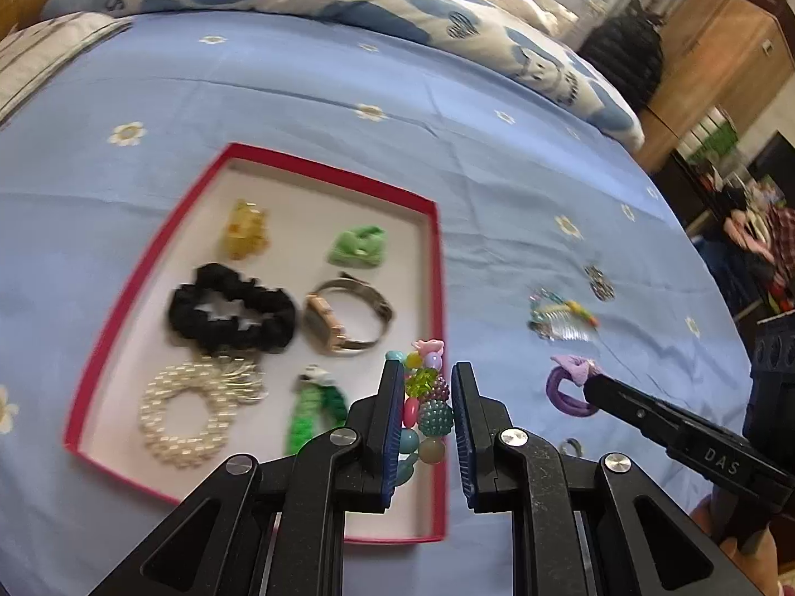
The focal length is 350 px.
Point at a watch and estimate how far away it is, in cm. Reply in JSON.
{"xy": [319, 318], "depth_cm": 21.2}
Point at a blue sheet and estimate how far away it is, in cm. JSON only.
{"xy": [502, 160], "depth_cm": 50.7}
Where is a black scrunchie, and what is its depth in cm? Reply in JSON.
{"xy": [192, 323], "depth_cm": 16.9}
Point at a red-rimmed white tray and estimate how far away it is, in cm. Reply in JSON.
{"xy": [310, 200], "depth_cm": 29.6}
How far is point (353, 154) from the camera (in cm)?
35.9
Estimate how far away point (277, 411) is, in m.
0.180
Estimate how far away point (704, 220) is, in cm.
148.5
